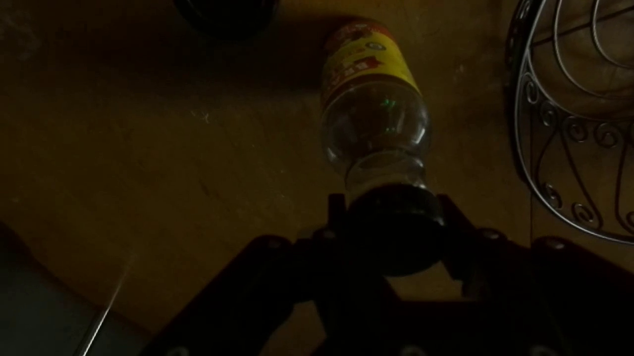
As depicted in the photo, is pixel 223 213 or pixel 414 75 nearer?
pixel 414 75

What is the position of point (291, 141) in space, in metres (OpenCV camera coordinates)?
(-0.026, -0.036, 0.343)

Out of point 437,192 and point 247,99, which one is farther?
point 437,192

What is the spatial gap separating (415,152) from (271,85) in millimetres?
175

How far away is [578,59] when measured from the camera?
0.284 m

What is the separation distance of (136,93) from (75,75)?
0.163 feet

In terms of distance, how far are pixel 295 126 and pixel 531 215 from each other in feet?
0.900

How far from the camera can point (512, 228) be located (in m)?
0.408

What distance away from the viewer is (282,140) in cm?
34.3

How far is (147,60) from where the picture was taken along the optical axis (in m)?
0.299

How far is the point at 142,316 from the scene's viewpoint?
552mm

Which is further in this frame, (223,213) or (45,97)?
(223,213)

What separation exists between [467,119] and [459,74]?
4.4 centimetres

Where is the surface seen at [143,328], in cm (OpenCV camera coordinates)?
(-27.9, 23.7, 57.5)

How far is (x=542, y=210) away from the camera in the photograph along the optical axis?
0.389m

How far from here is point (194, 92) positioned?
31.6 cm

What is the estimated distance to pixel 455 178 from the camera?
36.5 centimetres

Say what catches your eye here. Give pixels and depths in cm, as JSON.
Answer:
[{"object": "bottle", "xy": [376, 119], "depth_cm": 17.8}]
